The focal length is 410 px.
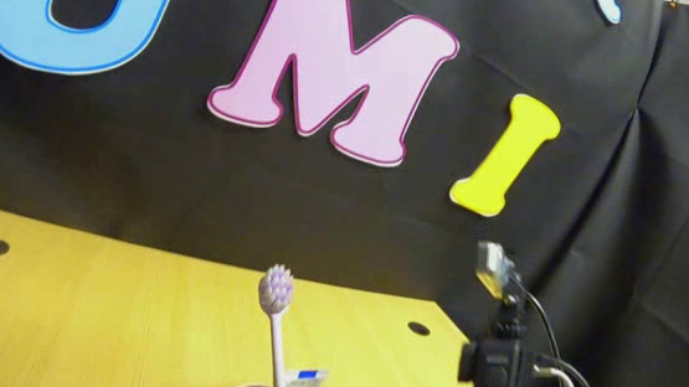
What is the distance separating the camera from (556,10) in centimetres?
68.2

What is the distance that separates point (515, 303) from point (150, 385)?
41.3cm

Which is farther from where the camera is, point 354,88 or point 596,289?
point 596,289

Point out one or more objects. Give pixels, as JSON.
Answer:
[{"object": "toothbrush", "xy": [274, 334]}]

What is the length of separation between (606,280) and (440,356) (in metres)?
0.585

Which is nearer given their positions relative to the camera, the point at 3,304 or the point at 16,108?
the point at 3,304

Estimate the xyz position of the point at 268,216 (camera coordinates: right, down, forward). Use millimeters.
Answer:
(-132, 45, 686)

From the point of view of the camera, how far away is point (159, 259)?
2.132ft

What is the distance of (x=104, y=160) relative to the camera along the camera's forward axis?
21.57 inches

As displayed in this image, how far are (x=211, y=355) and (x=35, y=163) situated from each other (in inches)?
17.87

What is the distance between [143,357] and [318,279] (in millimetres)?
425

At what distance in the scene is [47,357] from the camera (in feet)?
1.109

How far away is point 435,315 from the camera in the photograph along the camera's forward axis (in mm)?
870

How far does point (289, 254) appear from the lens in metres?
0.739

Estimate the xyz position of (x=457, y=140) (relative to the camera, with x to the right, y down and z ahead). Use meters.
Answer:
(0.218, -0.117, 0.738)

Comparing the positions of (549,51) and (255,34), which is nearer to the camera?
(255,34)

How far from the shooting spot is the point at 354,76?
0.618 metres

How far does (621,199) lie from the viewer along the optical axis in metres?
0.904
